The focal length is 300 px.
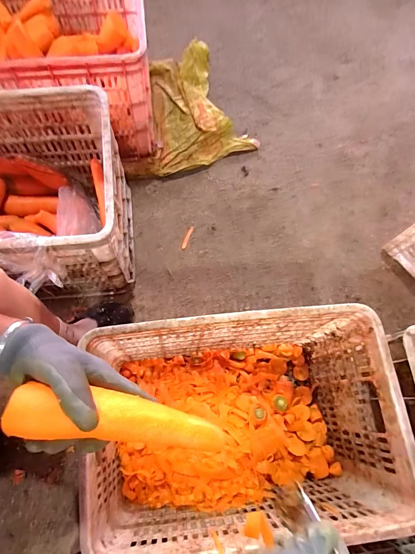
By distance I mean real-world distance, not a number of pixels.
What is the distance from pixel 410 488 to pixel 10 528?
31.96 inches

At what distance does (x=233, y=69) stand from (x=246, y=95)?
12.1cm

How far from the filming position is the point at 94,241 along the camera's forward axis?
1.747 ft

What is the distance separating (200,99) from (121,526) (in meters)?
1.103

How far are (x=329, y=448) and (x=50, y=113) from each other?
37.36 inches

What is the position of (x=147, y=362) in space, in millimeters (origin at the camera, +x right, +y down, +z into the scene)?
(-149, 218, 684)

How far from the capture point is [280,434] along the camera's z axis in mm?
597

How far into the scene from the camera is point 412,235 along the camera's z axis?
80.7 centimetres

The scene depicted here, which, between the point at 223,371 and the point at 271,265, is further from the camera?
the point at 271,265

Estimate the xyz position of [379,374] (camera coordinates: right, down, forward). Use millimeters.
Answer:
(288, 174, 500)

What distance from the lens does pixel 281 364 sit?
0.708 m

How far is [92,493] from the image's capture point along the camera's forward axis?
382 mm

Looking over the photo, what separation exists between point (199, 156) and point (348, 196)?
1.507 feet

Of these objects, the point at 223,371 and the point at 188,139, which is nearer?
the point at 223,371

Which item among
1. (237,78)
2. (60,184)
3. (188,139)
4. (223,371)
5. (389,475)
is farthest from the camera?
(237,78)

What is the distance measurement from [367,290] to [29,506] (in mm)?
1009

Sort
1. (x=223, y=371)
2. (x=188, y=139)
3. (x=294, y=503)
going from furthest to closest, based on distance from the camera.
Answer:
(x=188, y=139) > (x=223, y=371) > (x=294, y=503)

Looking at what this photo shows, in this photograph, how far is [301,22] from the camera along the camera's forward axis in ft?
4.031

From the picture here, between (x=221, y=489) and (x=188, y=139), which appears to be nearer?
(x=221, y=489)

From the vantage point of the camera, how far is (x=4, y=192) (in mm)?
753

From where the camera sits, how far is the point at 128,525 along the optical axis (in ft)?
1.466

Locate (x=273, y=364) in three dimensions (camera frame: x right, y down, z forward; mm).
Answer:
(158, 226, 713)

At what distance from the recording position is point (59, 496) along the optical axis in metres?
0.573
